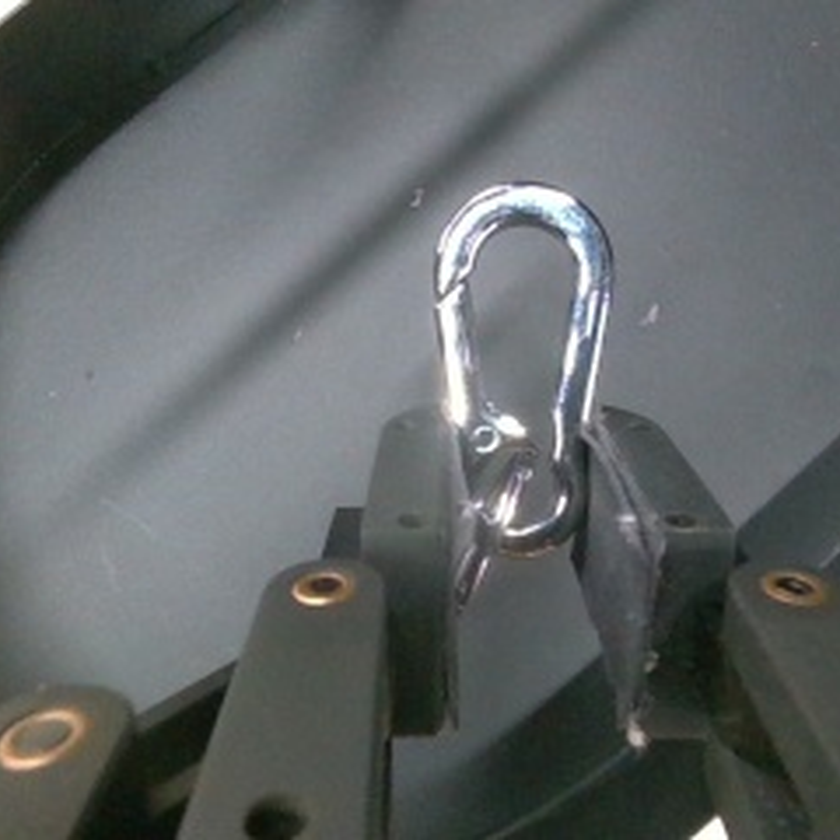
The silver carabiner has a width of 0.020 meters.
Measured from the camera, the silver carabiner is 0.097 meters away.
